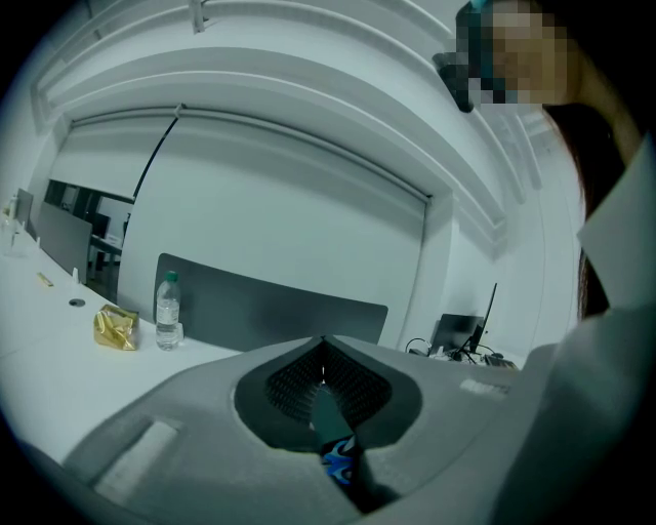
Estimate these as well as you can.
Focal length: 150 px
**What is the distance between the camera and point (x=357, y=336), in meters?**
0.538 meters.

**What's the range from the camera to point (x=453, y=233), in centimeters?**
80.4 centimeters.

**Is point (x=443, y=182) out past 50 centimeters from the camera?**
Yes.

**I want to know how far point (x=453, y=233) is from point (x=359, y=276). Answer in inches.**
26.4 inches.

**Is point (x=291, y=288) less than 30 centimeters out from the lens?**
No.

